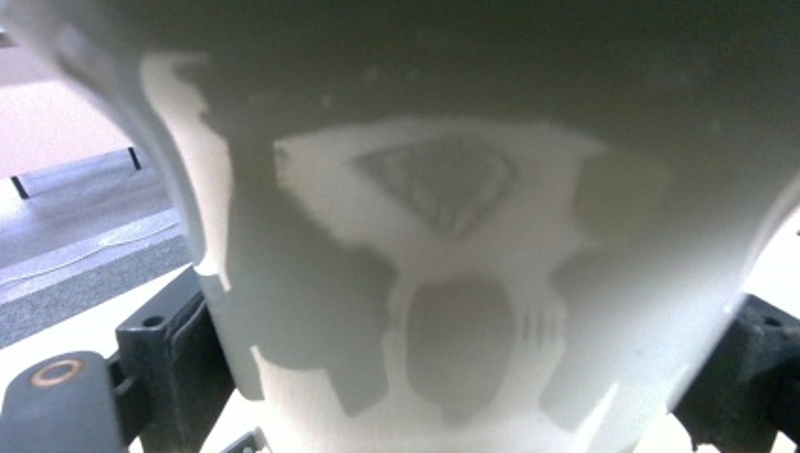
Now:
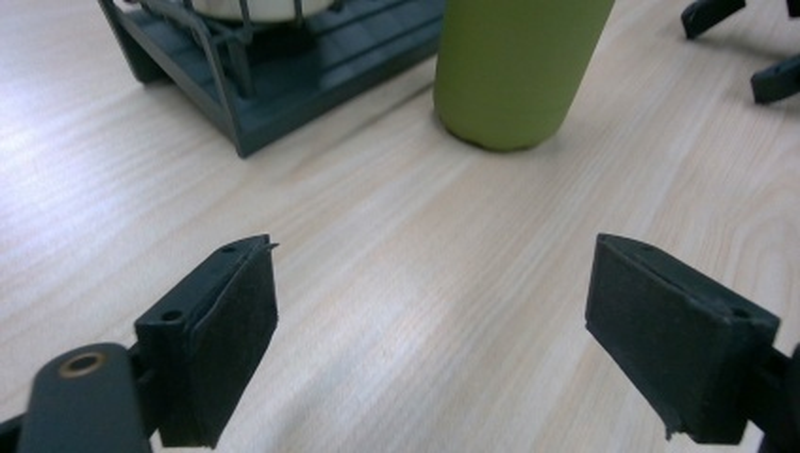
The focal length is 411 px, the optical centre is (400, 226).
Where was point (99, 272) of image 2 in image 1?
out of view
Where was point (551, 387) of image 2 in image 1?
out of view
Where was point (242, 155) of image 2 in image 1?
out of view
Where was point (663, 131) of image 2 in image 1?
out of view
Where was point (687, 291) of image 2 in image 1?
on the gripper
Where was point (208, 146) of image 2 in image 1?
out of view
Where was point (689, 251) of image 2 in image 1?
out of view
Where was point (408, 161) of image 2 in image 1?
out of view
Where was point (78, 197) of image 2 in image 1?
out of view
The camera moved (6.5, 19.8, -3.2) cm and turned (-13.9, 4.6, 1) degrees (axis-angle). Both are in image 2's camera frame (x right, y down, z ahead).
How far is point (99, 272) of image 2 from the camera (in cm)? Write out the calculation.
Same point in image 1: out of view, so can't triangulate
Depth ≈ 14.6 cm
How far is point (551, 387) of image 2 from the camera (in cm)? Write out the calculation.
Same point in image 1: out of view, so can't triangulate
Depth ≈ 13.0 cm
